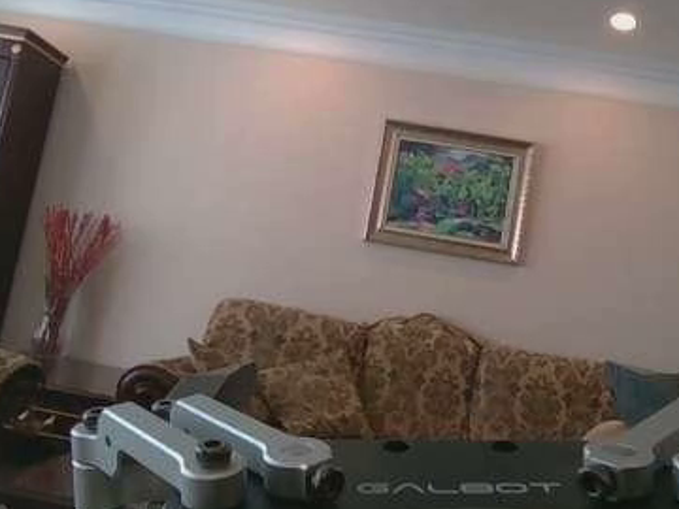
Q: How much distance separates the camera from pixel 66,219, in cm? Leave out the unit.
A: 371.5
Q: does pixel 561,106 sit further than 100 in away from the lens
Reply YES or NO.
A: YES.
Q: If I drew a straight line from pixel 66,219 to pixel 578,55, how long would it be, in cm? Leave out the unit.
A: 270.8
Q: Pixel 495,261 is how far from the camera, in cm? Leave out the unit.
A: 369.1
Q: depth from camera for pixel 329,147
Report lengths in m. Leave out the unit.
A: 3.842
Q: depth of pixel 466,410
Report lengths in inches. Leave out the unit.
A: 132.3
